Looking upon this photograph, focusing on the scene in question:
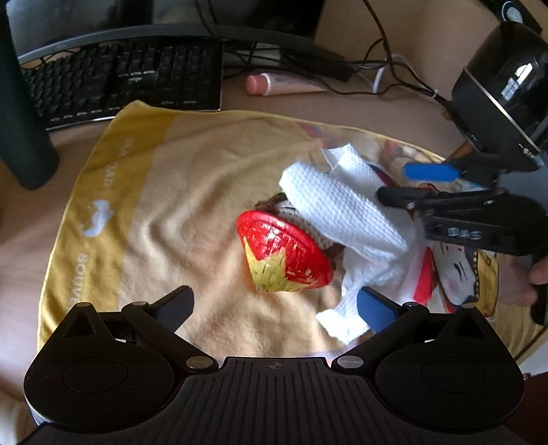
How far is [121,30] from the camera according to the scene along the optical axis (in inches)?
8.00

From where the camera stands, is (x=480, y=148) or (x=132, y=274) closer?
(x=132, y=274)

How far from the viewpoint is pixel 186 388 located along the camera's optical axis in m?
0.049

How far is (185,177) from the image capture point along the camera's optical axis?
0.230 m

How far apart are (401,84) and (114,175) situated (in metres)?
0.474

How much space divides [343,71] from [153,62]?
30.2 centimetres

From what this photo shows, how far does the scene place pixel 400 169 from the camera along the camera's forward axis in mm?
301

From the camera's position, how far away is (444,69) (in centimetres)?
37.2

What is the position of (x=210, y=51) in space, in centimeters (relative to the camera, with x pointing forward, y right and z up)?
(27.1, -8.2, 22.4)

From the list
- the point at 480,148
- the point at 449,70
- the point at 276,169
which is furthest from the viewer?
the point at 449,70

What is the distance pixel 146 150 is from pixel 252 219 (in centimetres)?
16.1

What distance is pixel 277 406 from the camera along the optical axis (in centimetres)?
4.6

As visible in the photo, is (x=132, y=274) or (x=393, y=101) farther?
(x=393, y=101)

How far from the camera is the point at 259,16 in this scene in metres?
0.214

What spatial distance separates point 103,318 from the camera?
7.6 centimetres

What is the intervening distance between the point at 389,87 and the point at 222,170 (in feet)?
1.152

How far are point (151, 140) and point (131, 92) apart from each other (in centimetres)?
7.7

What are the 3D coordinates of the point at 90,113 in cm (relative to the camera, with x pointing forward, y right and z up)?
(23.0, -22.2, 13.4)

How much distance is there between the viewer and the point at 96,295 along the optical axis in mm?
163

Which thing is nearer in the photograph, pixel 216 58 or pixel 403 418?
pixel 403 418

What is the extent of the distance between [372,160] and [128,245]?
0.926ft

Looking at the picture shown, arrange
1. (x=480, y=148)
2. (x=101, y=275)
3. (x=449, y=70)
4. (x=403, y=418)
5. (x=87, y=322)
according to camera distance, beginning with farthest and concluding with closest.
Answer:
(x=449, y=70), (x=480, y=148), (x=101, y=275), (x=87, y=322), (x=403, y=418)

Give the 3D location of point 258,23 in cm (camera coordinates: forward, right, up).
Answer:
(22.1, -1.7, 22.5)
